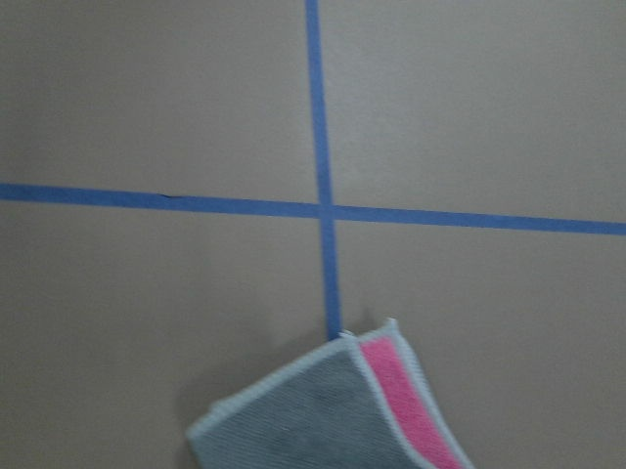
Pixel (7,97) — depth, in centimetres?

Somewhere near 27.5 centimetres.

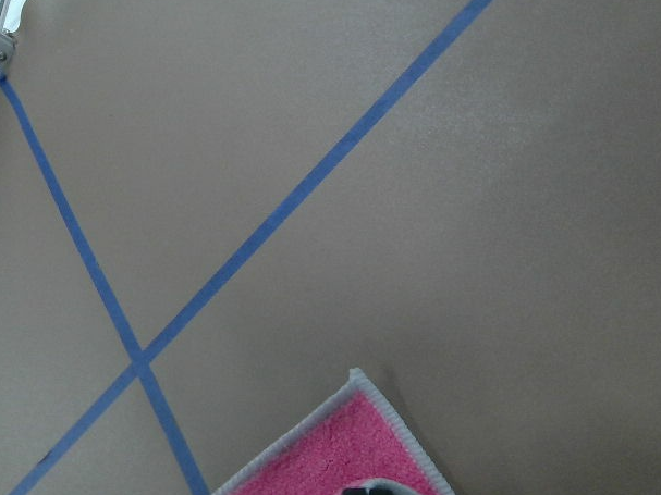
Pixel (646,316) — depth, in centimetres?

Somewhere near 19.2 centimetres.

